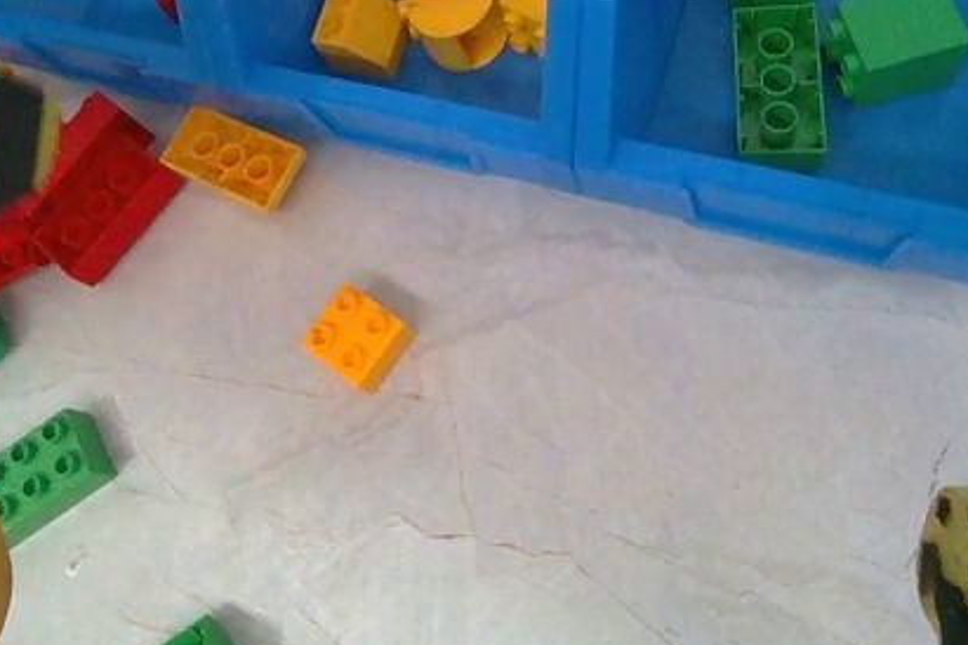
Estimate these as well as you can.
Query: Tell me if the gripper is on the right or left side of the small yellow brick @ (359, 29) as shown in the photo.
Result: right
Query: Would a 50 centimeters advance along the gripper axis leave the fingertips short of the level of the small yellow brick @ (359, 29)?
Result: no
